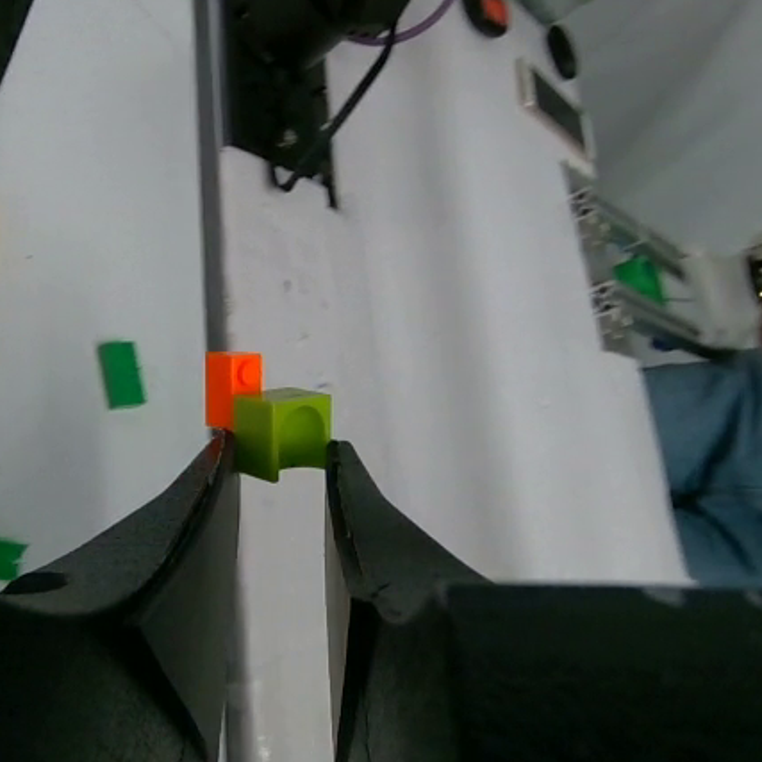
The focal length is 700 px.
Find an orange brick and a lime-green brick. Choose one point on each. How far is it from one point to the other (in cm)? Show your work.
Orange brick: at (232, 389), depth ≈ 14.1 cm
Lime-green brick: at (284, 434), depth ≈ 13.5 cm
Offset across the image ≈ 1.4 cm
Depth offset = 14.1 - 13.5 = 0.6 cm
Distance = √(offset across the image² + depth offset²) = √(1.4² + 0.6²) = 1.5 cm
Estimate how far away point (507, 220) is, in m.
0.691
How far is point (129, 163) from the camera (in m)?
0.386
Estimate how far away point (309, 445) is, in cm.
14.0
